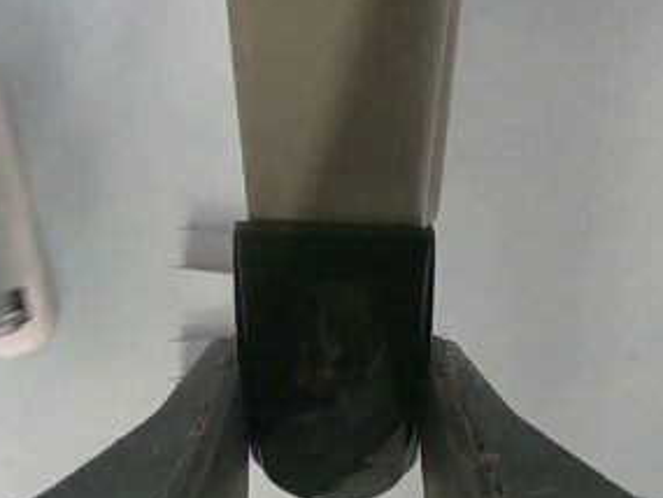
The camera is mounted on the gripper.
Question: Find the distance between point (x=426, y=413) and the camera. In cm, please. Round it.
Answer: 12 centimeters.

Question: Length of the straight line joining point (x=298, y=326) and point (x=117, y=368), in cm? Round it.
Answer: 19 centimeters.

Question: What's the distance from my viewpoint to point (x=529, y=492), in cm? Round it.
Answer: 8 centimeters.

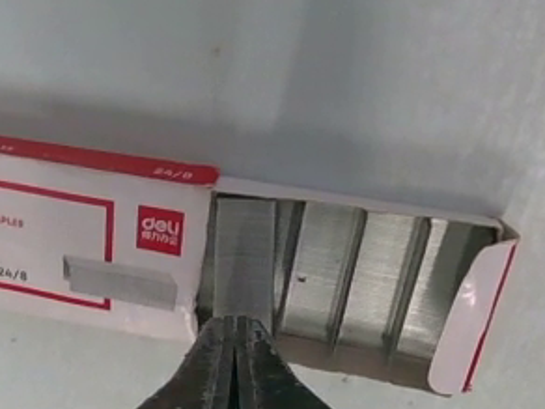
Question: Find the distance between point (x=204, y=90) and the camera. In cm, please. Round it.
Answer: 15 centimeters.

Question: Length of the straight line joining point (x=342, y=165) and point (x=111, y=127), in cm? Round it.
Answer: 5 centimeters.

Question: What's the distance from my viewpoint to point (x=385, y=152), in cm? Round it.
Answer: 15 centimeters.

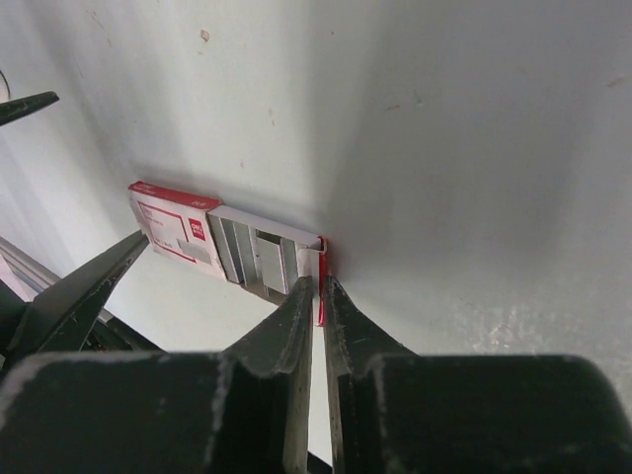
Question: Find the distance between point (x=237, y=233) and the camera. In cm, please. Round it.
Answer: 16 centimeters.

Question: Length of the straight line joining point (x=80, y=197) and point (x=172, y=44), in cm? Round it.
Answer: 20 centimeters.

Question: What's the distance from my viewpoint to point (x=220, y=320), in cm? Round it.
Answer: 23 centimeters.

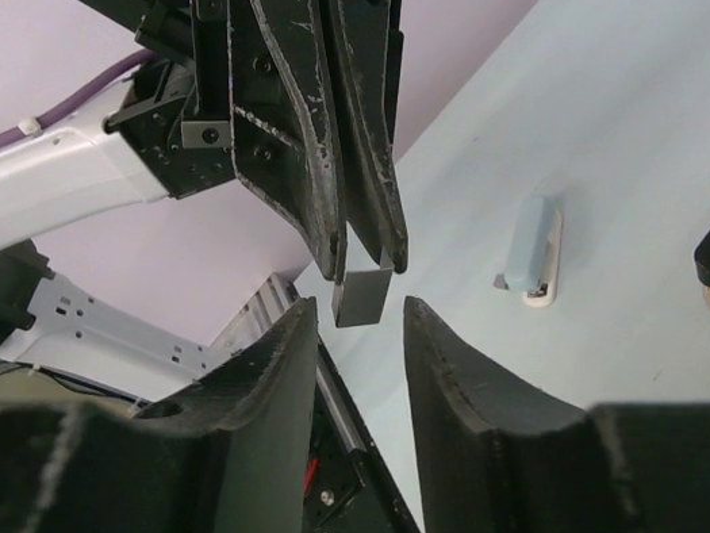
Question: Find the distance between point (x=486, y=265) and the camera. In cm, please. Round it.
Answer: 57 centimeters.

Question: Length of the straight line joining point (x=403, y=532) and point (x=280, y=474), in cm? Round it.
Answer: 45 centimeters.

Question: What's the distance from my viewpoint to point (x=403, y=110), in cm? Round it.
Answer: 77 centimeters.

